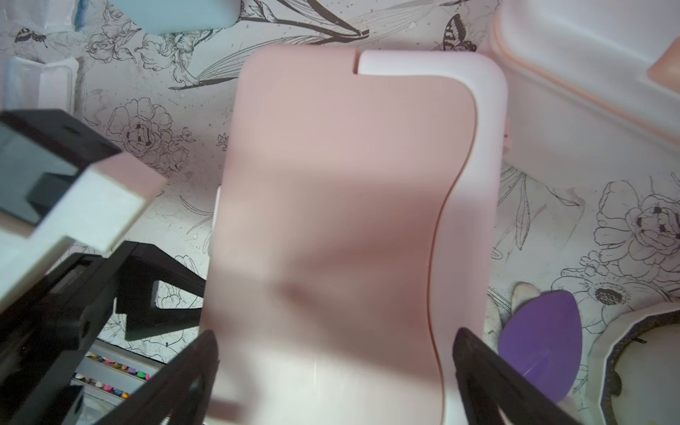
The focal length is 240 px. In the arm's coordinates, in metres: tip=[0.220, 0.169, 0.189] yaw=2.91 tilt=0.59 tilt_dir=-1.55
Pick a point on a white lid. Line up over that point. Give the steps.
White lid: pixel (596, 43)
Spot straight below the gripper: (344, 319)
Offset right in the picture ≈ 0.126 m
Offset up in the picture ≈ 0.131 m
Picture right, in the arm's axes = (cos(yaw), sin(yaw)) = (cos(2.91), sin(2.91)) = (-0.973, 0.230)
Picture up, in the arm's axes = (-sin(yaw), cos(yaw)) = (-0.230, -0.973)
Move = offset right × picture right + offset up × picture up = 0.126 × (-0.973, 0.230) + 0.131 × (-0.230, -0.973) = (-0.153, -0.098) m
Goal = tip + move = (0.220, 0.169) + (-0.153, -0.098) = (0.067, 0.071) m
Distance to move = √((-0.153)² + (-0.098)²) = 0.182 m
Lined up before moving (within 0.02 m)? 0.182 ≥ 0.02, so no
